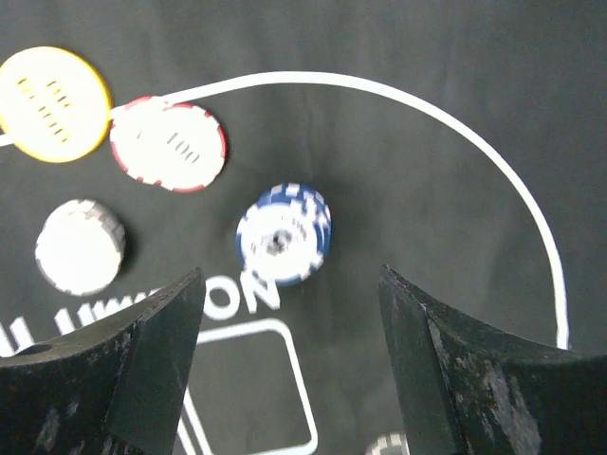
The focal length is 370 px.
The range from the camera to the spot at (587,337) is 21 cm.
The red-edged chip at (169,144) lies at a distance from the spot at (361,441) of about 21 cm.
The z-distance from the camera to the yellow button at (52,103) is 17 cm.
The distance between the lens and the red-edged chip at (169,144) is 18 cm.
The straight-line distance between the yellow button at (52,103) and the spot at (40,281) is 10 cm.
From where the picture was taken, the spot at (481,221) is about 19 cm away.
